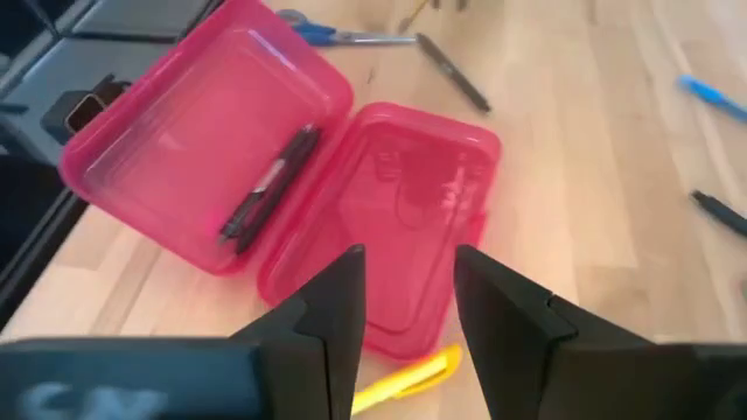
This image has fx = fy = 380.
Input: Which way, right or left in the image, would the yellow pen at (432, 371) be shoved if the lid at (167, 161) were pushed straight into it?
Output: right
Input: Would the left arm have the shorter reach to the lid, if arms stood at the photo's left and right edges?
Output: yes
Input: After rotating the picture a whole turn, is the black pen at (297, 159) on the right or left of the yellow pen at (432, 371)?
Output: left
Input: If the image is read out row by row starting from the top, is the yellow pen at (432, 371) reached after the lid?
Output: yes
